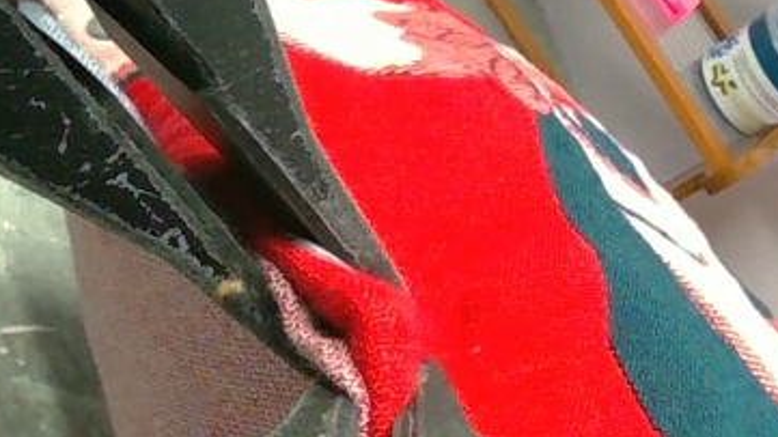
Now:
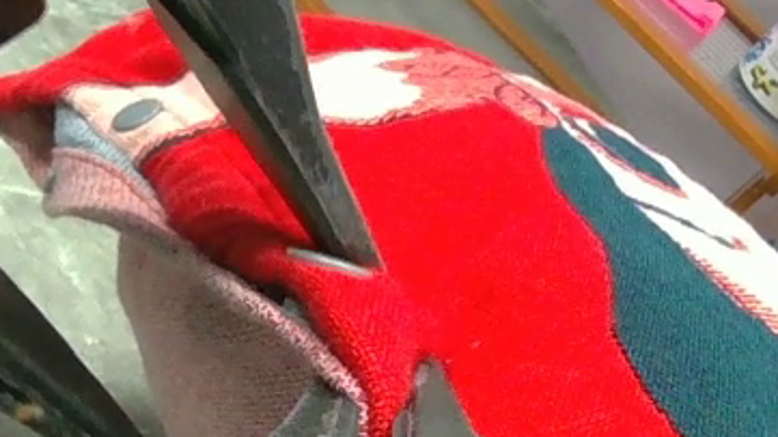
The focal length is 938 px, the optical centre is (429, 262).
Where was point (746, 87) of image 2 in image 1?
[705, 82]
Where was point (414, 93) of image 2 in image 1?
[413, 53]
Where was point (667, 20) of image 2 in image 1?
[641, 0]
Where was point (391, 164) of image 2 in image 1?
[387, 129]
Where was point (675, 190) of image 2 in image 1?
[648, 195]
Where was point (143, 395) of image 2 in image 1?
[64, 296]
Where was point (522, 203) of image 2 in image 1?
[512, 195]
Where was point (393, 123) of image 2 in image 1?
[389, 79]
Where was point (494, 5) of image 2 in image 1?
out of view
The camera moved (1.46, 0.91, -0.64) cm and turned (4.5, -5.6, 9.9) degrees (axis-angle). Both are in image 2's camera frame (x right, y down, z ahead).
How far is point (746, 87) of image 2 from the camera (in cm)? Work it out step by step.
In image 1: (705, 82)
Lens distortion: small
Without the rotation = (705, 82) rotated by (-4.5, 5.6, -9.9) degrees = (773, 99)
Disparity in x = 773 - 746 = 27 px
Pixels from centre = 773 - 429 = 344 px
Depth = (focal length × move right - pixels from centre × move ahead) / disparity = (938 × 1.46 - 344 × (-0.64)) / 27 = (1369.48 - (-220.16)) / 27 = 1589.64 / 27 = 58.9 cm
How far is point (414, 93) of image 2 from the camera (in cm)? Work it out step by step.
In image 1: (413, 53)
Lens distortion: small
Without the rotation = (413, 53) rotated by (-4.5, 5.6, -9.9) degrees = (475, 127)
Disparity in x = 475 - 414 = 61 px
Pixels from centre = 475 - 429 = 46 px
Depth = (focal length × move right - pixels from centre × move ahead) / disparity = (938 × 1.46 - 46 × (-0.64)) / 61 = (1369.48 - (-29.44)) / 61 = 1398.92 / 61 = 22.9 cm
